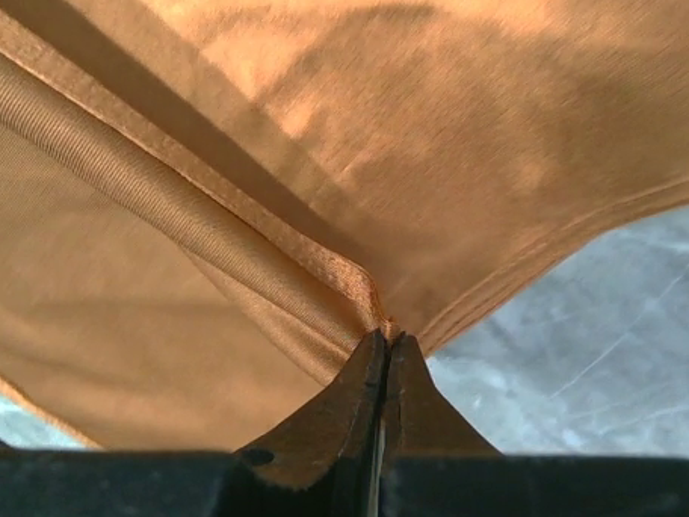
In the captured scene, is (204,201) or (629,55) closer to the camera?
(629,55)

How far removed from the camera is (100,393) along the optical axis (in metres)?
0.237

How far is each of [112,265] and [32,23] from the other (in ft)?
0.246

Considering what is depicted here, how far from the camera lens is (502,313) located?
0.179m

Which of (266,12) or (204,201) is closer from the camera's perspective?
(266,12)

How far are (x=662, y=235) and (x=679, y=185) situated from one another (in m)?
0.021

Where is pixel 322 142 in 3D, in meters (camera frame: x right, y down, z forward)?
(-0.005, -0.030, 0.155)

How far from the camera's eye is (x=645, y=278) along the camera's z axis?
16.2cm

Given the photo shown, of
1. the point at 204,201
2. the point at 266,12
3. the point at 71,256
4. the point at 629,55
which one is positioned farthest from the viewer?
the point at 71,256

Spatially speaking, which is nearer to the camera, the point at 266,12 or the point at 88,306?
the point at 266,12

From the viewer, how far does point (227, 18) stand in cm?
14.6

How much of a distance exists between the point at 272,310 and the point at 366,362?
7.0 cm

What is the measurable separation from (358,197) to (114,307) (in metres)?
0.104

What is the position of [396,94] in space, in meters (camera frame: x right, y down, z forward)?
(0.013, -0.039, 0.142)

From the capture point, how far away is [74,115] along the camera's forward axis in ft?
0.552

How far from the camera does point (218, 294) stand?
0.199 metres

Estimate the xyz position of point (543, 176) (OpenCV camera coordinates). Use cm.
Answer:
(4.9, -2.0, 14.3)

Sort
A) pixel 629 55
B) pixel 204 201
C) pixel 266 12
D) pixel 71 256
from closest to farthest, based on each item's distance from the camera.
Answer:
pixel 629 55, pixel 266 12, pixel 204 201, pixel 71 256

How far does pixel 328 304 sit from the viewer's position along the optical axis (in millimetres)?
176

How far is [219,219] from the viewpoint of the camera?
173 millimetres

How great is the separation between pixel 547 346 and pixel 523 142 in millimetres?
73

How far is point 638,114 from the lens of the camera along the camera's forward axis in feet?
0.420

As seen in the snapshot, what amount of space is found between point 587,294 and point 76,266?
0.164m
